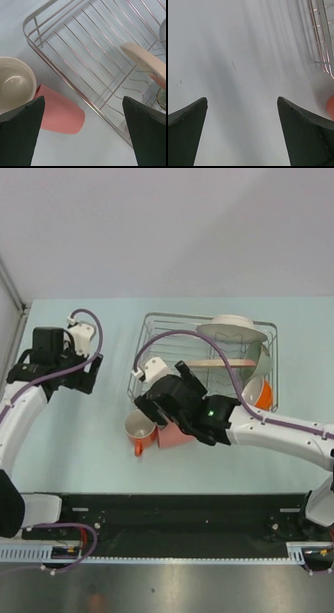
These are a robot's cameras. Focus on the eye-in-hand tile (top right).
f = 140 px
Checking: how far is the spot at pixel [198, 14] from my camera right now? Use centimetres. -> 29.3 centimetres
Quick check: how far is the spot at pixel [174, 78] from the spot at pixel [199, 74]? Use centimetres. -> 6.2 centimetres
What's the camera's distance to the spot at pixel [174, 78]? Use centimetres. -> 31.0 centimetres
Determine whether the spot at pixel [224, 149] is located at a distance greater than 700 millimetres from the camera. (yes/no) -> no
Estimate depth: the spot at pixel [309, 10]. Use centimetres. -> 27.3 centimetres
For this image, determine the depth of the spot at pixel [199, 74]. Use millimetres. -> 311 millimetres
